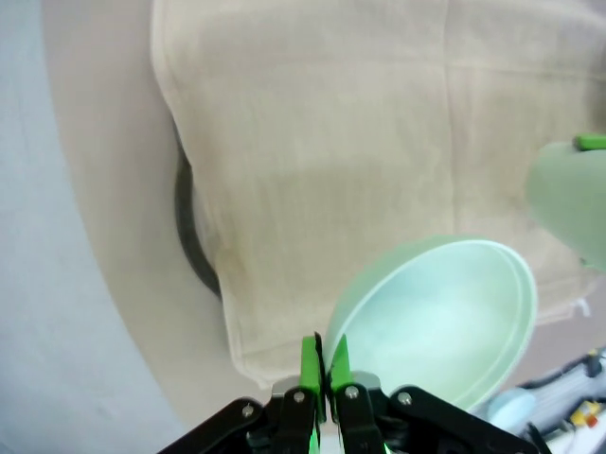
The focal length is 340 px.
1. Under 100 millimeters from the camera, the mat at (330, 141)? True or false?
False
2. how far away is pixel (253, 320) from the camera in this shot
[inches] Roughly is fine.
Roughly 11 inches.
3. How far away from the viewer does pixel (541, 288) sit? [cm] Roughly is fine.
Pixel (541, 288) sits about 34 centimeters away.
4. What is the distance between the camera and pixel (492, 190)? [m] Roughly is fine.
Estimated at 0.28 meters.
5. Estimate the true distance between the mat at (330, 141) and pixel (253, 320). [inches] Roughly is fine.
They're about 6 inches apart.
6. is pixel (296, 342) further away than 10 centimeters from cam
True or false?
True
